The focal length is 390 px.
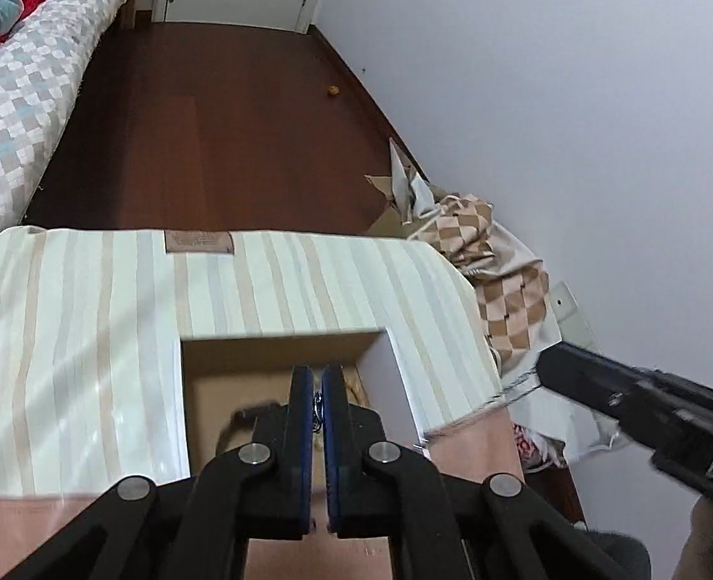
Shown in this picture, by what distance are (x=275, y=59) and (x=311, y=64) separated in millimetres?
196

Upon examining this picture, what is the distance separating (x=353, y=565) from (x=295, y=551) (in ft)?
0.17

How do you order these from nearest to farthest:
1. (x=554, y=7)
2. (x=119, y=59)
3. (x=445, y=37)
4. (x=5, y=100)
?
1. (x=5, y=100)
2. (x=554, y=7)
3. (x=445, y=37)
4. (x=119, y=59)

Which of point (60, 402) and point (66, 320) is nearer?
point (60, 402)

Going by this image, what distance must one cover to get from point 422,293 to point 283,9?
213.8 centimetres

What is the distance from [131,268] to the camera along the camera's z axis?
0.34 metres

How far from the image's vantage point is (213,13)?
1.65 m

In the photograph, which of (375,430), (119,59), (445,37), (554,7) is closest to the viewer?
(375,430)

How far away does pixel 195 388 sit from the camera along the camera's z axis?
0.996 feet

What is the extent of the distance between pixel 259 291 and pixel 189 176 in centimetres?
82.2

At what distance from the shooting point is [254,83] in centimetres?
143.8

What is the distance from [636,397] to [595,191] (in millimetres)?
842

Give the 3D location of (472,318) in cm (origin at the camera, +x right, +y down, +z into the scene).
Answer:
(14.4, 3.6, 46.8)

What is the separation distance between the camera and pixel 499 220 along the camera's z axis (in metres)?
1.05

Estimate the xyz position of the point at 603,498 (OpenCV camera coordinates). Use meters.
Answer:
(0.650, 0.533, 0.741)

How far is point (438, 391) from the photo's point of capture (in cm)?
40.2

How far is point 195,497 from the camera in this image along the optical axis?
63mm

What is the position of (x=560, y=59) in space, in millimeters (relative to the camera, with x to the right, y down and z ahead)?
(539, -568, 761)

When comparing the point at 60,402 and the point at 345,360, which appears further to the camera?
the point at 345,360

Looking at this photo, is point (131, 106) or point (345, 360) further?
point (131, 106)

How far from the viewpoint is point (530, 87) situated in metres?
0.87

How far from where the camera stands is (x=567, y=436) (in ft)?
2.37

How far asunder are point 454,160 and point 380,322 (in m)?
0.93
